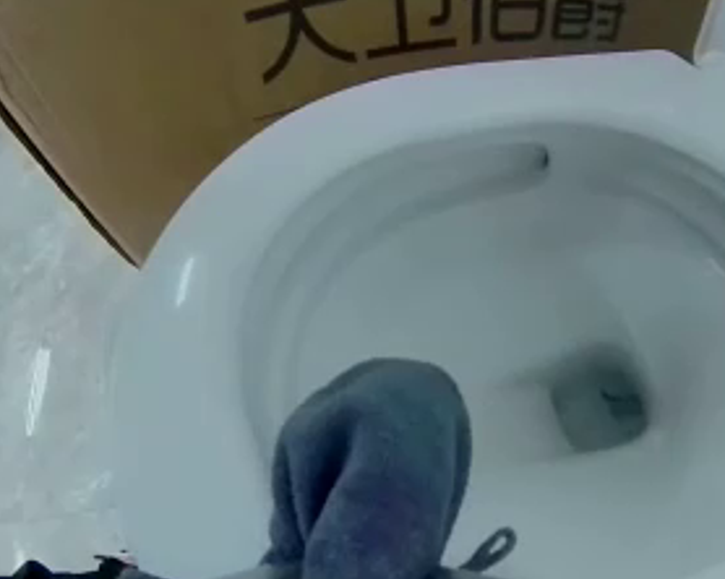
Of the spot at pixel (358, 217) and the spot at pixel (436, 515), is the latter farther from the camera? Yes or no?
no

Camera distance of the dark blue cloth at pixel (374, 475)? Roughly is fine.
Approximately 9cm.

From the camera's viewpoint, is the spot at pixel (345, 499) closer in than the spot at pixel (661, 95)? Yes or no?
yes

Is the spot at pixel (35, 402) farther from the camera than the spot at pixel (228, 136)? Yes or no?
yes

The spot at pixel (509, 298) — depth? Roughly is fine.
About 33cm.

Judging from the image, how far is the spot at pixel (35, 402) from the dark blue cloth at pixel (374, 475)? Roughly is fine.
approx 84cm

